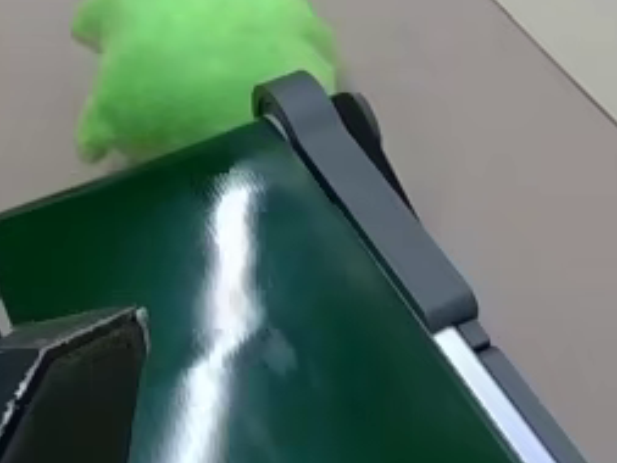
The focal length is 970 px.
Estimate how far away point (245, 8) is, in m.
0.305
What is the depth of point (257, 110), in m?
0.260
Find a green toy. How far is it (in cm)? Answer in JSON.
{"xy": [186, 28], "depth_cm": 29.7}
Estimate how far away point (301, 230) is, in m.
0.221
